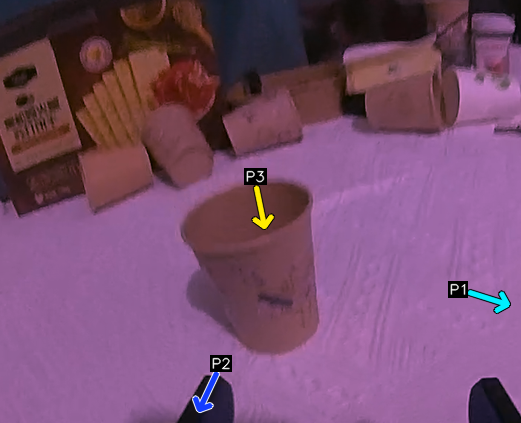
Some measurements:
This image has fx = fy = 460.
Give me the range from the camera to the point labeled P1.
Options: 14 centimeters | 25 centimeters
25 centimeters
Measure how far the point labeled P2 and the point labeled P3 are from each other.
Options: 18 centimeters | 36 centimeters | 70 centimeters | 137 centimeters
18 centimeters
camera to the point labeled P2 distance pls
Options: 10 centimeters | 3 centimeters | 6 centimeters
10 centimeters
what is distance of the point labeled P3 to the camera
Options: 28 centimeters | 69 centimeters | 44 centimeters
28 centimeters
